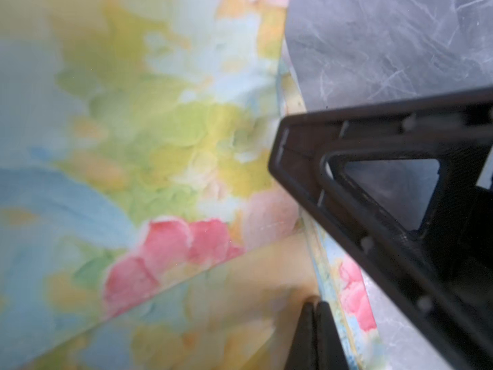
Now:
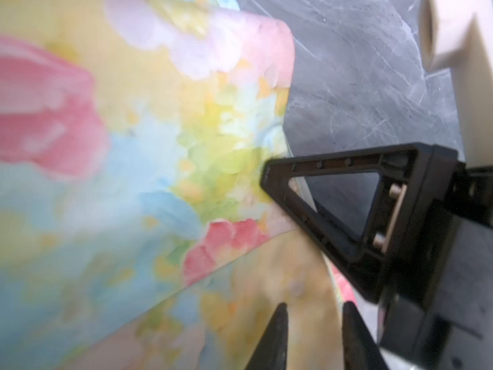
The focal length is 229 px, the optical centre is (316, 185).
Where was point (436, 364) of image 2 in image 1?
moved
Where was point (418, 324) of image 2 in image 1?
moved
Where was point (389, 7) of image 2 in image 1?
out of view
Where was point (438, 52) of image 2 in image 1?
moved
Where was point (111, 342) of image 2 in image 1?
out of view
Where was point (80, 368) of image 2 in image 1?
out of view
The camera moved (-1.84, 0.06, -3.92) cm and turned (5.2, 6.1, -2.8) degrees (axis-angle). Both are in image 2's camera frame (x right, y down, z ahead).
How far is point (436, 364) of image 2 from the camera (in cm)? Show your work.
In image 1: it moved, so can't triangulate
Depth ≈ 6.5 cm
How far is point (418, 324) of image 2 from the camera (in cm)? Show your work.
In image 1: it moved, so can't triangulate
Depth ≈ 7.1 cm
